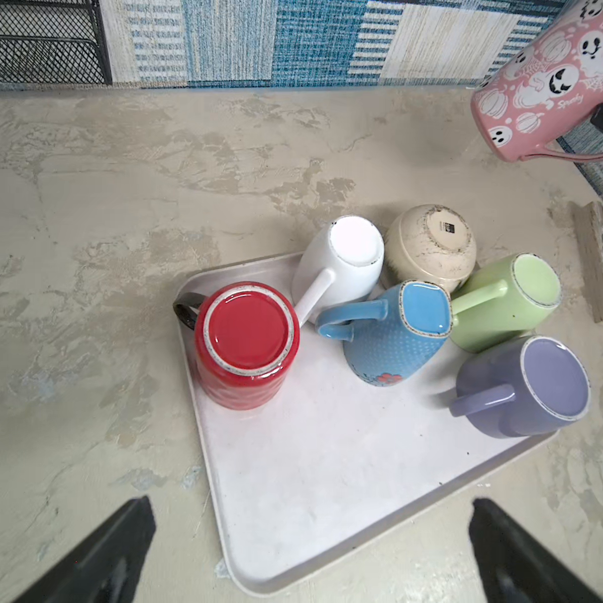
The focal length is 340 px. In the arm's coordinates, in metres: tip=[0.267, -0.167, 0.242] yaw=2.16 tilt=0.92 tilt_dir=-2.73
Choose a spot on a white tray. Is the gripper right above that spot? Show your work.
White tray: pixel (325, 466)
Spot straight below the gripper: (257, 468)
Gap right in the image: about 0.061 m
Gap up in the image: about 0.001 m
Image right, in the arm's axes = (cos(yaw), sin(yaw)) = (cos(2.16), sin(2.16)) = (-0.556, 0.831)
Image up, in the arm's axes = (-sin(yaw), cos(yaw)) = (-0.831, -0.556)
Move = gap right * image right + gap up * image up = 0.061 * (-0.556, 0.831) + 0.001 * (-0.831, -0.556) = (-0.035, 0.050) m
New position = tip + move = (0.267, -0.167) + (-0.035, 0.050) = (0.232, -0.117) m
Length of the move = sqrt((-0.035)^2 + 0.050^2) = 0.061 m
Lined up (within 0.02 m)? 0.061 >= 0.02, so no
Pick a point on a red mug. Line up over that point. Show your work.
Red mug: pixel (245, 327)
Spot straight below the gripper: (257, 468)
Gap right in the image: about -0.022 m
Gap up in the image: about 0.090 m
Image right, in the arm's axes = (cos(yaw), sin(yaw)) = (cos(2.16), sin(2.16)) = (-0.556, 0.831)
Image up, in the arm's axes = (-sin(yaw), cos(yaw)) = (-0.831, -0.556)
Move = gap right * image right + gap up * image up = -0.022 * (-0.556, 0.831) + 0.090 * (-0.831, -0.556) = (-0.063, -0.068) m
New position = tip + move = (0.267, -0.167) + (-0.063, -0.068) = (0.204, -0.235) m
Length of the move = sqrt((-0.063)^2 + (-0.068)^2) = 0.093 m
Already lined up (within 0.02 m)? 0.093 >= 0.02, so no
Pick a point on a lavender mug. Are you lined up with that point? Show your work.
Lavender mug: pixel (523, 384)
Spot straight below the gripper: (257, 468)
Gap right in the image: about 0.215 m
Gap up in the image: about 0.061 m
Image right, in the arm's axes = (cos(yaw), sin(yaw)) = (cos(2.16), sin(2.16)) = (-0.556, 0.831)
Image up, in the arm's axes = (-sin(yaw), cos(yaw)) = (-0.831, -0.556)
Move = gap right * image right + gap up * image up = 0.215 * (-0.556, 0.831) + 0.061 * (-0.831, -0.556) = (-0.170, 0.145) m
New position = tip + move = (0.267, -0.167) + (-0.170, 0.145) = (0.097, -0.022) m
Length of the move = sqrt((-0.170)^2 + 0.145^2) = 0.223 m
Lined up (within 0.02 m)? 0.223 >= 0.02, so no
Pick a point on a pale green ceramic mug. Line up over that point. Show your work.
Pale green ceramic mug: pixel (509, 294)
Spot straight below the gripper: (257, 468)
Gap right in the image: about 0.222 m
Gap up in the image: about 0.139 m
Image right, in the arm's axes = (cos(yaw), sin(yaw)) = (cos(2.16), sin(2.16)) = (-0.556, 0.831)
Image up, in the arm's axes = (-sin(yaw), cos(yaw)) = (-0.831, -0.556)
Move = gap right * image right + gap up * image up = 0.222 * (-0.556, 0.831) + 0.139 * (-0.831, -0.556) = (-0.239, 0.107) m
New position = tip + move = (0.267, -0.167) + (-0.239, 0.107) = (0.028, -0.060) m
Length of the move = sqrt((-0.239)^2 + 0.107^2) = 0.262 m
Already lined up (within 0.02 m)? 0.262 >= 0.02, so no
